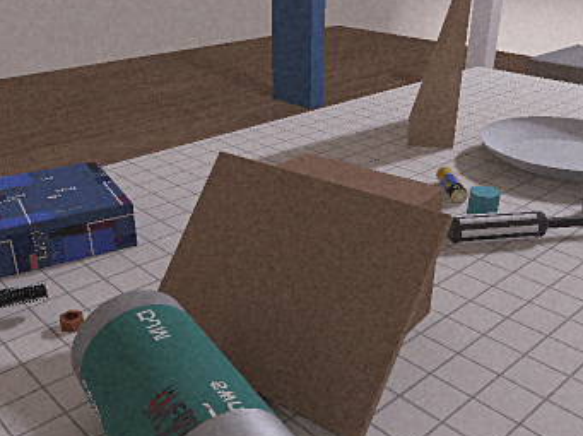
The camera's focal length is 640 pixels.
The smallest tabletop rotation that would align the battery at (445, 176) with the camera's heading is 2°.
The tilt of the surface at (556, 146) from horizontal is 1°.
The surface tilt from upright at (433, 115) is 0°.
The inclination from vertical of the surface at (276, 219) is 40°.
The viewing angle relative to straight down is 65°.
